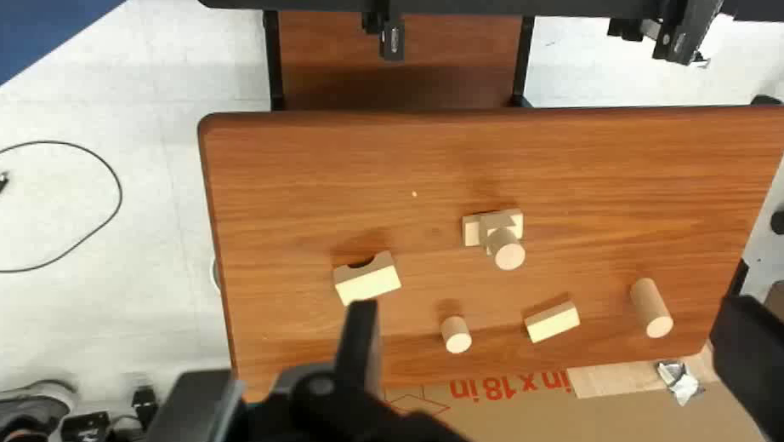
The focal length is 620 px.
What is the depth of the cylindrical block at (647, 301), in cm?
76.5
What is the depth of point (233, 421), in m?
0.104
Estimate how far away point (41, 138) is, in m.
1.241
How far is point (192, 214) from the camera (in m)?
1.412
